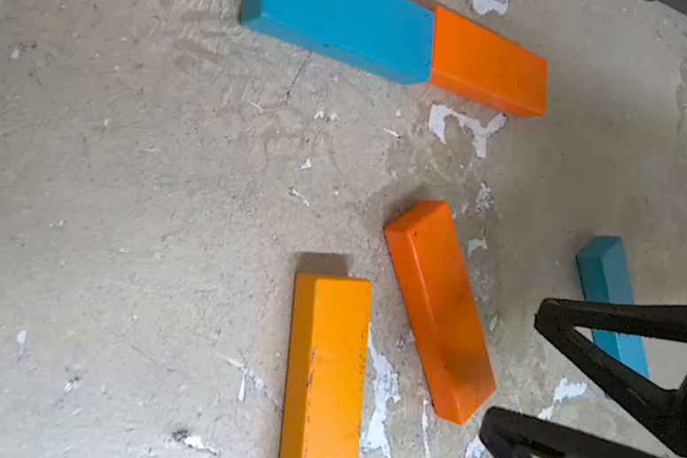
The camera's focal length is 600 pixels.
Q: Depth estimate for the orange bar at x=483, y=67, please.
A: around 28.1 cm
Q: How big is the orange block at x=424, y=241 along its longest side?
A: around 9.3 cm
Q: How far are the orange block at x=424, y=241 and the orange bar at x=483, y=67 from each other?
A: around 8.5 cm
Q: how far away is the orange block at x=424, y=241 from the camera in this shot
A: around 25.2 cm
